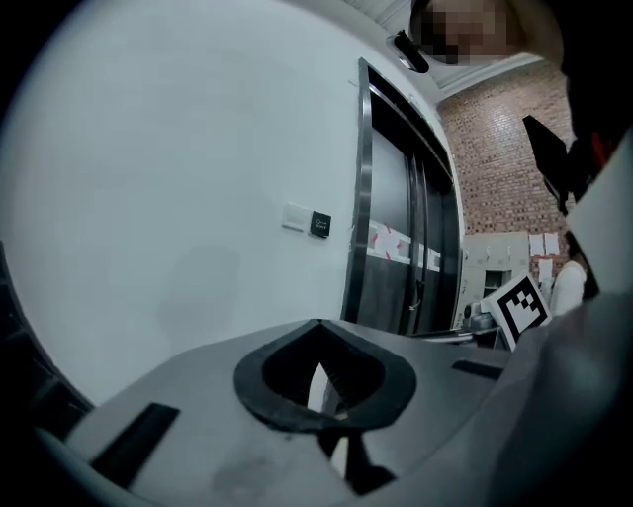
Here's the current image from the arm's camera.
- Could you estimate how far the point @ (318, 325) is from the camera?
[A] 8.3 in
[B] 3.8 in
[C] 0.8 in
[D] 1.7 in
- [B]
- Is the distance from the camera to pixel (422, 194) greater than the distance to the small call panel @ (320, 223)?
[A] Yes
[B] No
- [A]
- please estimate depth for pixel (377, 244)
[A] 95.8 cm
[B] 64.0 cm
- [A]
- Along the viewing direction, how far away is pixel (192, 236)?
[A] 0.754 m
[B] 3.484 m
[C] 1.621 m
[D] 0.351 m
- [D]
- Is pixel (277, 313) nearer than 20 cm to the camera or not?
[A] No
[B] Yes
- [A]
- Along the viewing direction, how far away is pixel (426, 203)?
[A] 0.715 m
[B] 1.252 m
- [B]
